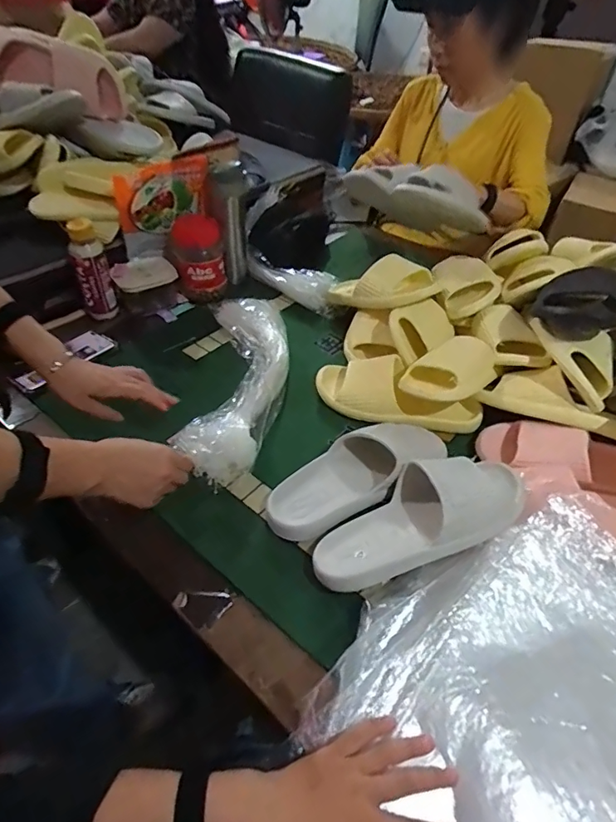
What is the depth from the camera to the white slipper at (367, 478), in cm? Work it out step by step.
Edges: (272, 531), (423, 428)
True span across the line of sight ≈ 24.1 cm
Span in pixels = √((423 − 272)² + (531 − 428)²) = 183 px
Focal length ≈ 470 px
Distance = focal length × true span / span in pixels = 470 × 24.1 / 183 = 61.9 cm
